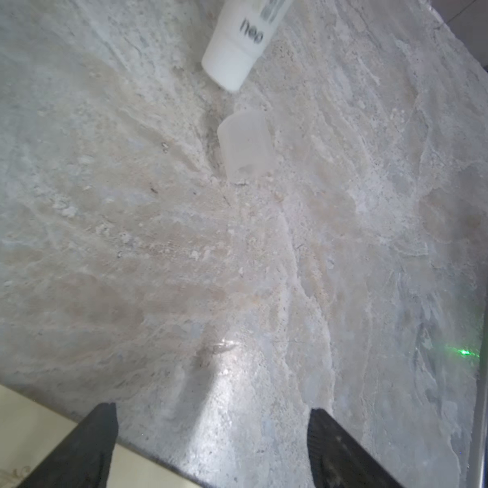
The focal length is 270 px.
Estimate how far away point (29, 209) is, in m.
0.115
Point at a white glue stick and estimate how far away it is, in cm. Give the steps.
Pixel: (248, 19)
Opposite edges: (217, 20), (265, 48)
Apparent size = √((265 − 217)² + (48 − 20)²) = 56 px
Physical size ≈ 2.6 cm
Depth = focal length × physical size ÷ apparent size = 270 × 2.6 ÷ 56 = 12.5 cm
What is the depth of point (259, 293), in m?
0.150
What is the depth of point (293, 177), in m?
0.169
